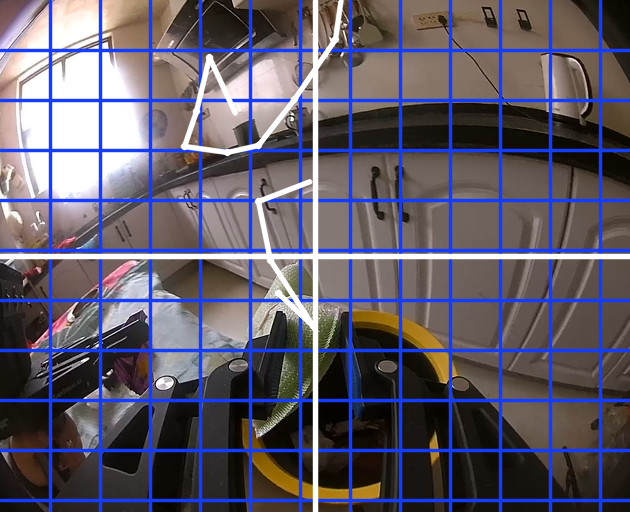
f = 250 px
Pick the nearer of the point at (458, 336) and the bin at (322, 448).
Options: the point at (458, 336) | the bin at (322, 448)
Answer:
the bin at (322, 448)
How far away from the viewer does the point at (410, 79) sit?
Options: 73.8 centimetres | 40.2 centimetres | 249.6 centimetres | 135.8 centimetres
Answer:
73.8 centimetres
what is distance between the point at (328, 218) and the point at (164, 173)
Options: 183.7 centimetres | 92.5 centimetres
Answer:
183.7 centimetres
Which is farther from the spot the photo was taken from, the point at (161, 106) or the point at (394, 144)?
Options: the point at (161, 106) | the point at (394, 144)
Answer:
the point at (161, 106)
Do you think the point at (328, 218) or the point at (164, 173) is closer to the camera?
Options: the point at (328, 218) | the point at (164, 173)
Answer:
the point at (328, 218)
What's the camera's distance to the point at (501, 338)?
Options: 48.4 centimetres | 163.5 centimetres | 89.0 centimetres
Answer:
48.4 centimetres
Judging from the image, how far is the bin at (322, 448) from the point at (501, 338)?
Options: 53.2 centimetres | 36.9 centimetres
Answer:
53.2 centimetres
